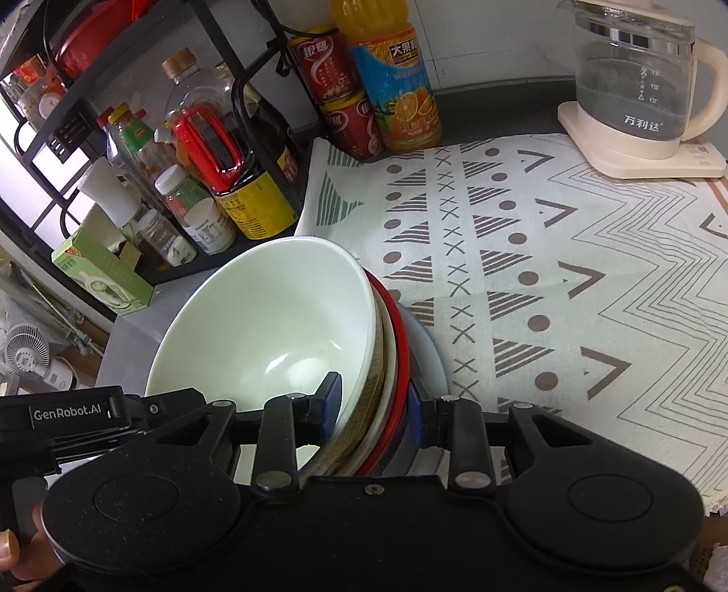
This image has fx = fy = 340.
Q1. Estimate how far from the lens the orange-juice bottle located at column 396, row 91 is. No need to be exact.
A1. 0.33 m

Q2. what depth is the patterned cloth located at column 523, row 273 at
No need to be exact.
A2. 0.27 m

Q3. Range to the spot at column 646, row 358? No need to be exact.
A3. 0.19 m

Q4. Find the distance between the orange-juice bottle located at column 396, row 91 and the spot at column 159, row 57. No need to be exact.
A4. 0.36 m

Q5. Depth check: which is nearer the camera, the spot at column 152, row 357 or the spot at column 134, row 312?
A5. the spot at column 152, row 357

Q6. How far from the spot at column 83, row 310 is the spot at column 152, row 357? No need to be exact.
A6. 1.10 m

Q7. camera to the spot at column 83, row 310 longer than camera to the spot at column 282, row 48? Reply YES or NO.
A7. YES

